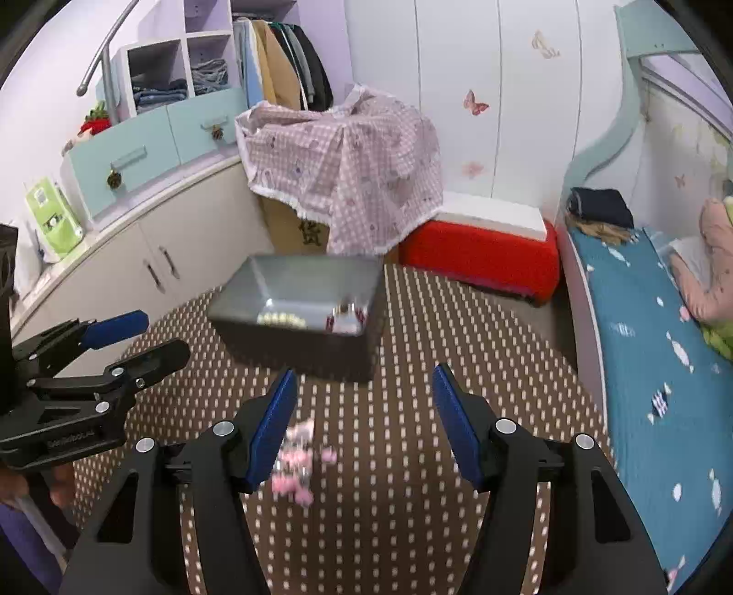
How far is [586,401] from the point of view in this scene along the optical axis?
0.600ft

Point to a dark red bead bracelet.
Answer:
(352, 315)

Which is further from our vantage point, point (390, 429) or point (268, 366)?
point (268, 366)

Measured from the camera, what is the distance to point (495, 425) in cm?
7.2

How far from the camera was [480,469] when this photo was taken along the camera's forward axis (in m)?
0.060

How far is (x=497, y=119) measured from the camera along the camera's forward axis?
40.11 inches

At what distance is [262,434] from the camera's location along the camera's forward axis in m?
0.075

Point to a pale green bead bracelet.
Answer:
(281, 319)

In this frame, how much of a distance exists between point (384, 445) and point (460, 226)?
3.754 ft

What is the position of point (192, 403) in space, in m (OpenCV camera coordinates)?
(-0.163, 0.095, 0.226)

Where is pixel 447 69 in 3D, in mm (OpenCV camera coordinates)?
(407, -1112, 947)

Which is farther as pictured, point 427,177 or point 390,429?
point 427,177

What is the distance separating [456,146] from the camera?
1.208 metres

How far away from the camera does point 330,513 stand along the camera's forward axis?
0.154 meters

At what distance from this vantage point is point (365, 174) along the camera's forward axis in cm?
80.7

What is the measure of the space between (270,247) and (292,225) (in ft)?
0.636

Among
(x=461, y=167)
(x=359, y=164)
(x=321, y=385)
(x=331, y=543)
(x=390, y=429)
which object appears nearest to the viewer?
(x=331, y=543)

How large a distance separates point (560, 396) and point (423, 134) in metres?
1.178

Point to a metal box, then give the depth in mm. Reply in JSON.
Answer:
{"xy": [302, 347], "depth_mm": 214}

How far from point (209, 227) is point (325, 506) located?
947 millimetres
